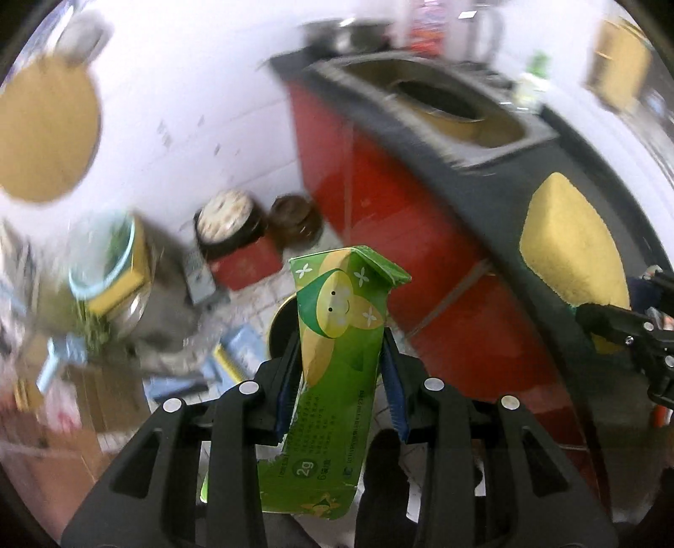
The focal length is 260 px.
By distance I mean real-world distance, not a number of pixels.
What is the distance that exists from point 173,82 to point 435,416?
34.23 inches

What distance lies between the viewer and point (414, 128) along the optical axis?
352 mm

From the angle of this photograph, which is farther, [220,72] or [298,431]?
[220,72]

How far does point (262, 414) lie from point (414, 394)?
0.049m

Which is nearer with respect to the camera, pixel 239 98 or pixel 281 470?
pixel 281 470

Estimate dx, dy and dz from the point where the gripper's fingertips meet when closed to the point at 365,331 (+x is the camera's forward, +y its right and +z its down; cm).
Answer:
(-3.1, 1.1, -1.2)

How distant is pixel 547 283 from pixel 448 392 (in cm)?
7.5

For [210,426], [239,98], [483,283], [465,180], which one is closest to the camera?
[210,426]

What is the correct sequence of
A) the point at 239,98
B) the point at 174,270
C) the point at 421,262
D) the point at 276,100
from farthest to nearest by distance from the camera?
the point at 174,270 → the point at 276,100 → the point at 239,98 → the point at 421,262

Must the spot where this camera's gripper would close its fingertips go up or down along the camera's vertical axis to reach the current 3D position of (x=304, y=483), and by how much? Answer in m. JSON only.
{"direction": "down", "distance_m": 0.044}

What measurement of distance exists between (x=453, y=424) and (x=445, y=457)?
0.041 feet

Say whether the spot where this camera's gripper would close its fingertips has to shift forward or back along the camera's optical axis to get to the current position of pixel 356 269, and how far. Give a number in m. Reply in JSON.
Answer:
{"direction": "back", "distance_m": 0.029}

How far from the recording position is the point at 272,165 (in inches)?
37.63

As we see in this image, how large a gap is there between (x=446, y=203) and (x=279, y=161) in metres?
0.839

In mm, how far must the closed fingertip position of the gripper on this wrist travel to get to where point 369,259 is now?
50

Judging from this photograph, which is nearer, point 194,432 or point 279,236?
point 194,432

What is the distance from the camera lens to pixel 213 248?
83.4cm

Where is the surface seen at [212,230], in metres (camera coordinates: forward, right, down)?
(0.817, -0.436, -0.150)

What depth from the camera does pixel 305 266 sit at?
0.103 meters

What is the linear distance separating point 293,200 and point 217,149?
0.377m

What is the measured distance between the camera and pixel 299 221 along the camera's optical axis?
974mm

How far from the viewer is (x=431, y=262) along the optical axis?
1.585ft

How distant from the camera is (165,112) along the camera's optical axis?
0.534 metres

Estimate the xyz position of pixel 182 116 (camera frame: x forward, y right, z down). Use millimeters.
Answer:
(581, -480, -483)

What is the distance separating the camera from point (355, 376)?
91mm

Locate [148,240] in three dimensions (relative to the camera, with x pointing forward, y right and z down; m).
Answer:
(0.733, -0.670, -0.118)

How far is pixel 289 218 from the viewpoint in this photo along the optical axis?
3.217 feet
